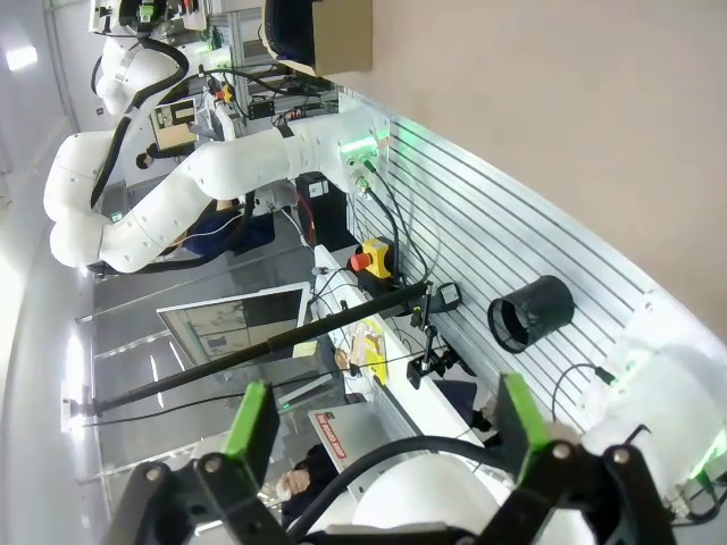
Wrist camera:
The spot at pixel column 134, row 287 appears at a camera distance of 150.9 in.
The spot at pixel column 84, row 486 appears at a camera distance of 84.8 in.
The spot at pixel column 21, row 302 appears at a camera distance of 90.2 in.
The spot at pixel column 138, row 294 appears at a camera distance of 148.8 in.
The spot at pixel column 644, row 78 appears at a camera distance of 8.3 in.
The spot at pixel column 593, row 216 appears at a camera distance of 11.8 in.
